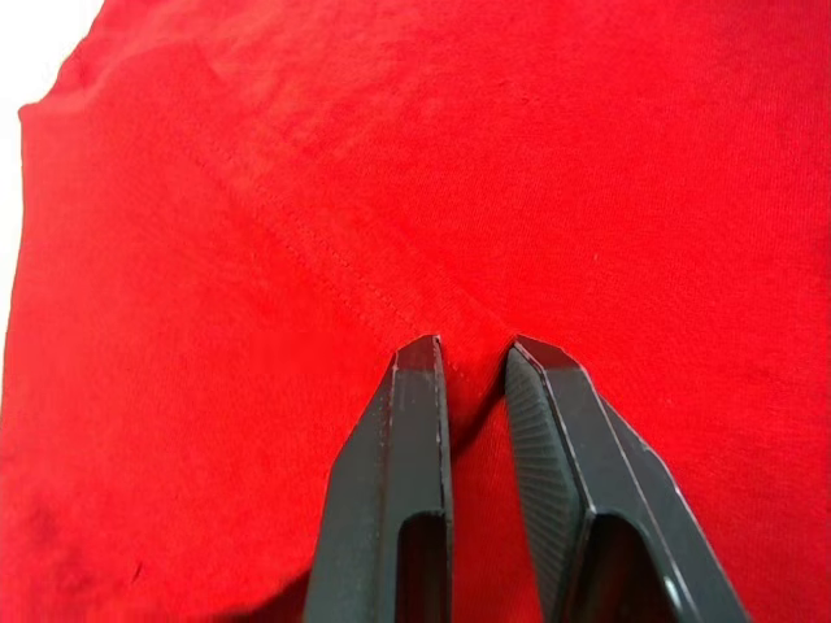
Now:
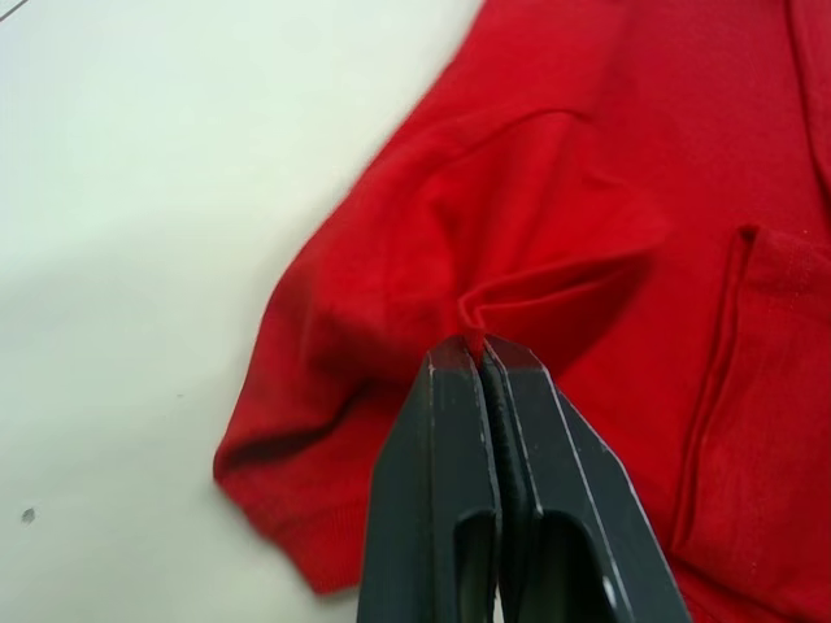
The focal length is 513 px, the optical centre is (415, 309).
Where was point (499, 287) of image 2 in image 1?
moved
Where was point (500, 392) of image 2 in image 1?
on the gripper
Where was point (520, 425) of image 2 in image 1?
on the gripper
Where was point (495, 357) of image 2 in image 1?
on the gripper
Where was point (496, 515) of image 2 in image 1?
on the gripper
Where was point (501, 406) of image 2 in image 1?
on the gripper
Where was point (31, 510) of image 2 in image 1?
out of view
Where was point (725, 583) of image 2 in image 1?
out of view
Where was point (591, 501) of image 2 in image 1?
on the gripper
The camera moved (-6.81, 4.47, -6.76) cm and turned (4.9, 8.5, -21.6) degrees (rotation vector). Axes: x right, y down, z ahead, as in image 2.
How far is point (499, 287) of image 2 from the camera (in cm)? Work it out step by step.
Same point in image 1: it moved, so can't triangulate
Depth by eye ≈ 11.2 cm
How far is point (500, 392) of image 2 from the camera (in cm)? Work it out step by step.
Same point in image 1: it moves with the camera, so can't triangulate
Depth by eye ≈ 7.1 cm
